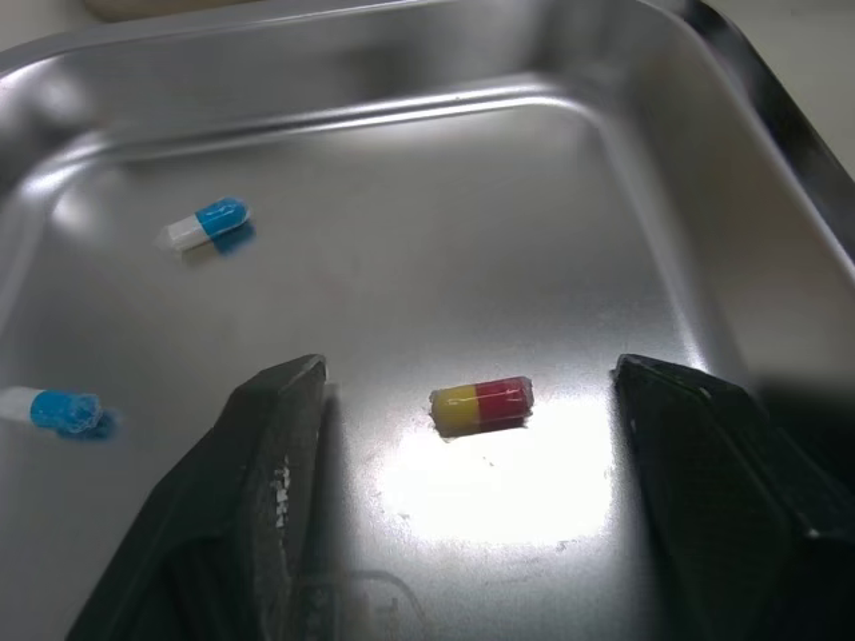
I'm trying to figure out the layout here. Is the blue-white capsule seen at (227, 214) on the left or the right of the red-yellow capsule seen at (461, 407) in the photo? left
Regarding the picture, is the red-yellow capsule seen at (461, 407) down or up from the blue-white capsule seen at (227, 214)? down
